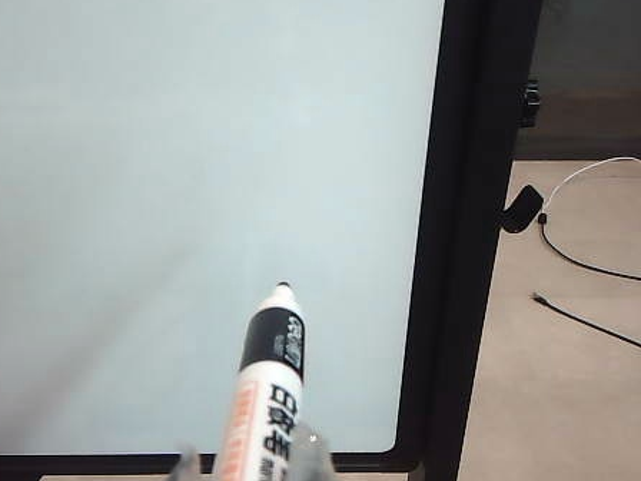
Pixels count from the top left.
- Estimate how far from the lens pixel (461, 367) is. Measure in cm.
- ~35.2 centimeters
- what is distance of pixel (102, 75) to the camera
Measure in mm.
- ~280 millimeters
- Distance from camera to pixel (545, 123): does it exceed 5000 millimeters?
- no
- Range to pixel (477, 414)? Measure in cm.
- ~136.6 centimeters
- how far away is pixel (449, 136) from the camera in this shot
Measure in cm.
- ~29.2 centimeters
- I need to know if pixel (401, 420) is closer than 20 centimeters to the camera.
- no
